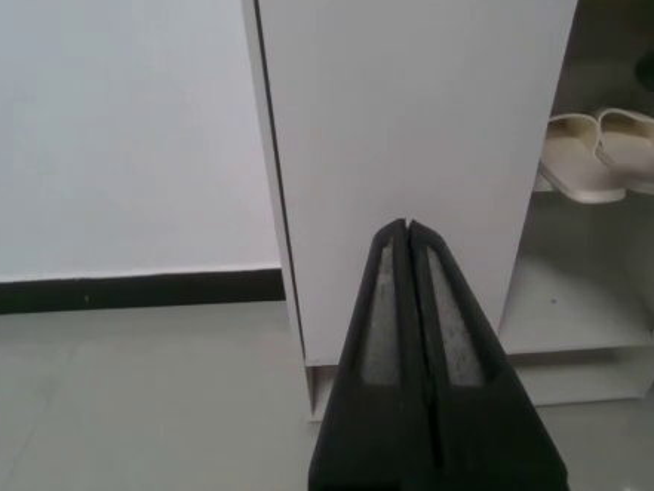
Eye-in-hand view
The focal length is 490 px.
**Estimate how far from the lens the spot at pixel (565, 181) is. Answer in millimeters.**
471

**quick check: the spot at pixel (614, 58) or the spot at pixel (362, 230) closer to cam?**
spot at pixel (362, 230)

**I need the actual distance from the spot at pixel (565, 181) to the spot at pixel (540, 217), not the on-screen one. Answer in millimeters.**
274

